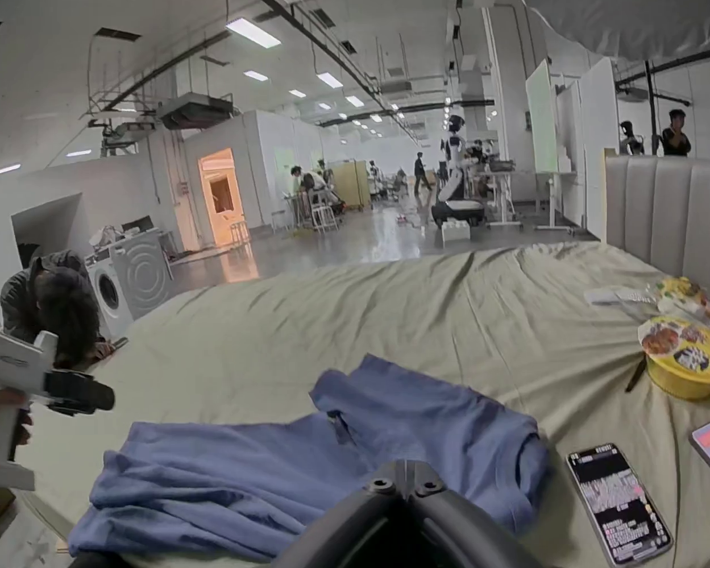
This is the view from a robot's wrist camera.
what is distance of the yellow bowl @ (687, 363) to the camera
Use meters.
0.271m
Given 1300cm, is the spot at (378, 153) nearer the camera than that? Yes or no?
Yes
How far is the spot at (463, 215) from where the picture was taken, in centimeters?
393.5cm
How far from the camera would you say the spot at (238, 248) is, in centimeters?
627.6cm
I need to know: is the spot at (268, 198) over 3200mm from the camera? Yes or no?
Yes
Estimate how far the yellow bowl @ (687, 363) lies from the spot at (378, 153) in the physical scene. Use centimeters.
744.0cm
